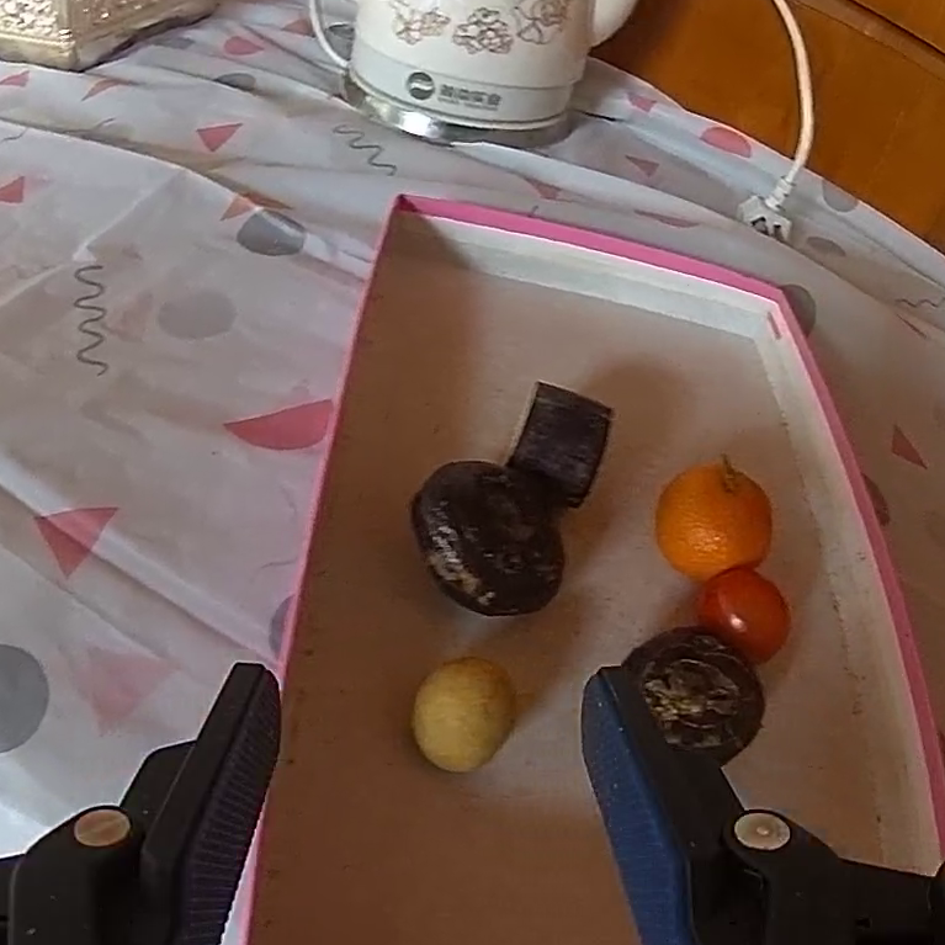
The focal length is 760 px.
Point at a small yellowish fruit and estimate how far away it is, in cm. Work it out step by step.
Location: (465, 705)
Endpoints: (422, 754), (504, 672)
Apparent size = sqrt((504 - 422)^2 + (754 - 672)^2) = 116 px
Actual size ≈ 2.8 cm
Depth = focal length * actual size / apparent size = 760 * 2.8 / 116 = 18.3 cm
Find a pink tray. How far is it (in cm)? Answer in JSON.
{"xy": [417, 895], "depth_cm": 16.0}
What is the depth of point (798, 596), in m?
0.238
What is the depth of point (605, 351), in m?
0.302
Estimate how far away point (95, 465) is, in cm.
22.2
